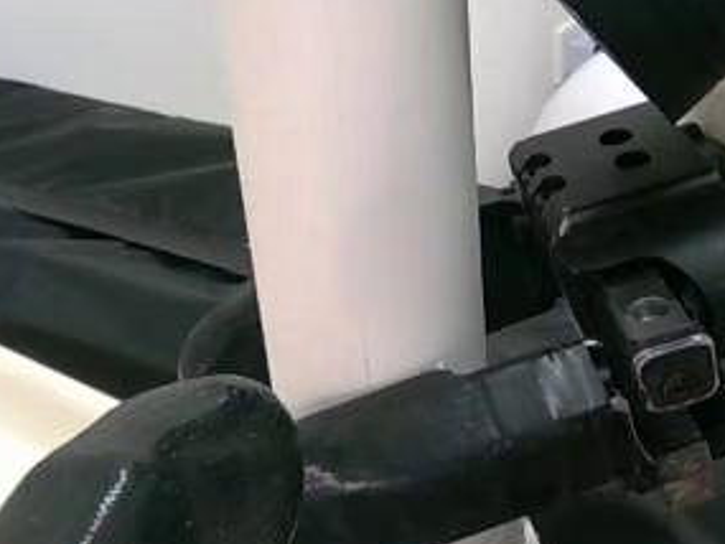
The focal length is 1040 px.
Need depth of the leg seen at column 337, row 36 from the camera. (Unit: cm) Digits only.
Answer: 14.4
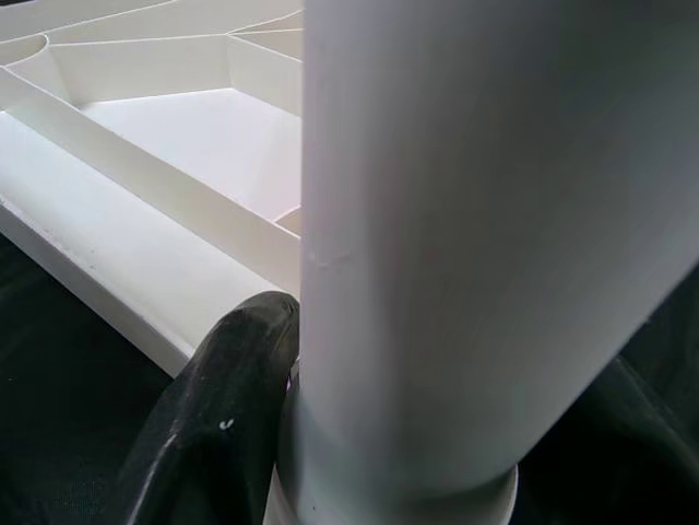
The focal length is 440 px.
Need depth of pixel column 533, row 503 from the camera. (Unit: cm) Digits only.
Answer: 6.2
